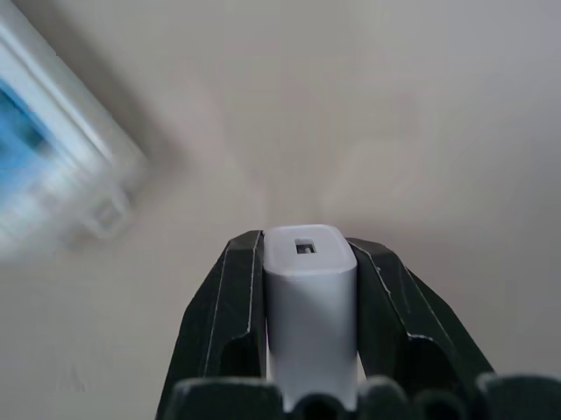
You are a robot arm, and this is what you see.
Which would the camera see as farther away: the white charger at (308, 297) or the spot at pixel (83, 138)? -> spot at pixel (83, 138)
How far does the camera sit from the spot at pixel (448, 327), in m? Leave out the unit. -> 0.063
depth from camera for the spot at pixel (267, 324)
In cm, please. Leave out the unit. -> 8.0
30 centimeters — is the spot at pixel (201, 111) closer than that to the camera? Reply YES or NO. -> YES
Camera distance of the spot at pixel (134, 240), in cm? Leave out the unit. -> 14.0
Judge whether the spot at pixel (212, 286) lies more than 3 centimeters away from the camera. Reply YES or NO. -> YES
